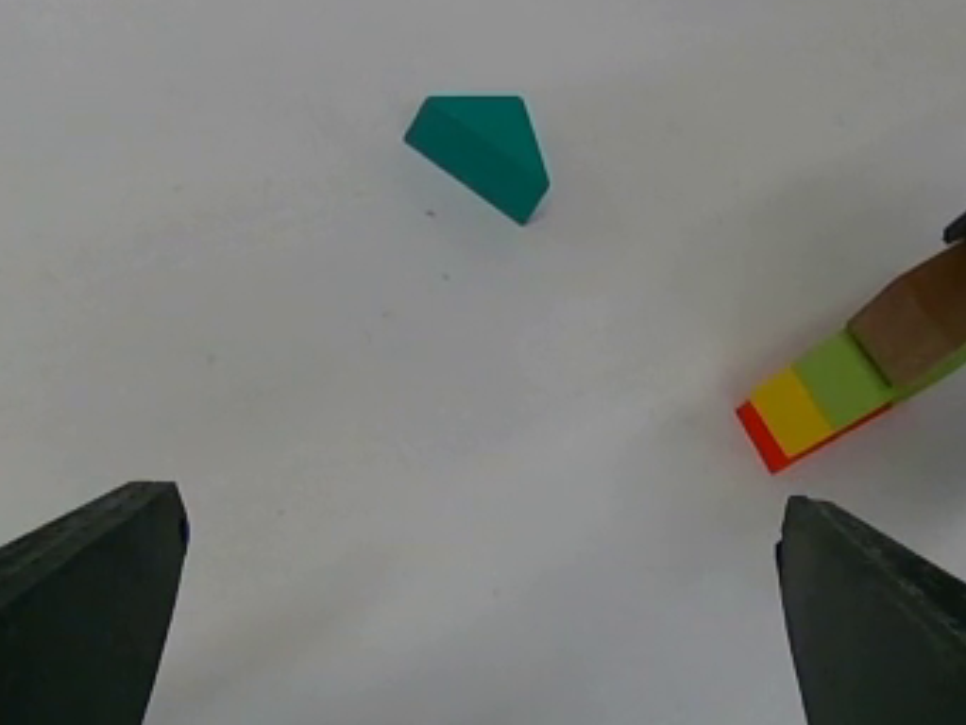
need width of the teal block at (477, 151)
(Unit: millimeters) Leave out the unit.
32
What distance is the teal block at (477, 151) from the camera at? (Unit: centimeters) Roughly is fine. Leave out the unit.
35
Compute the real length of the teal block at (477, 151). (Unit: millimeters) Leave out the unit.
46
